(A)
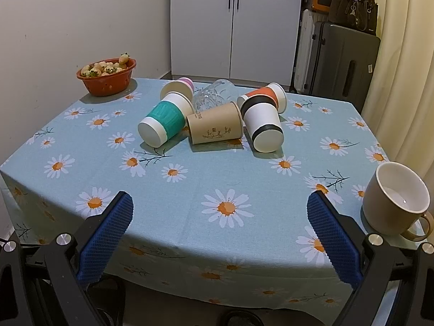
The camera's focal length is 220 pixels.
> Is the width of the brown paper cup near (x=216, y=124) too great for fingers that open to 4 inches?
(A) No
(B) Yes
A
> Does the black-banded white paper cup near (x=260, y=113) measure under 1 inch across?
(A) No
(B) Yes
A
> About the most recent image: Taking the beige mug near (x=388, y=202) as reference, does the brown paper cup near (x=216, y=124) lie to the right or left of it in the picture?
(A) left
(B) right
A
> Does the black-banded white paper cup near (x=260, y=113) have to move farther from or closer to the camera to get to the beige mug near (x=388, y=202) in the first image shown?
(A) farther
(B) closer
B
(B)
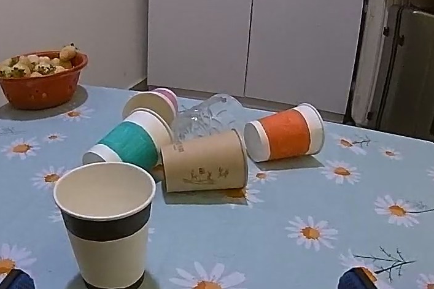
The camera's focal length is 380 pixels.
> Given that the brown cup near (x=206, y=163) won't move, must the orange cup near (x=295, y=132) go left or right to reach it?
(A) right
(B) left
B
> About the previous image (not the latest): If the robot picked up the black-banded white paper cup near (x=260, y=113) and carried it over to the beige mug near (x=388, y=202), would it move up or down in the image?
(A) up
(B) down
B
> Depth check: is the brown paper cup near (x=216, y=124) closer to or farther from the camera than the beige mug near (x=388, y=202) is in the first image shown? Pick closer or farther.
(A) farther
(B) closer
A
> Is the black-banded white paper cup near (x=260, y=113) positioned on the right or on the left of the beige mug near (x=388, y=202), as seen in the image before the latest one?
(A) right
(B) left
B
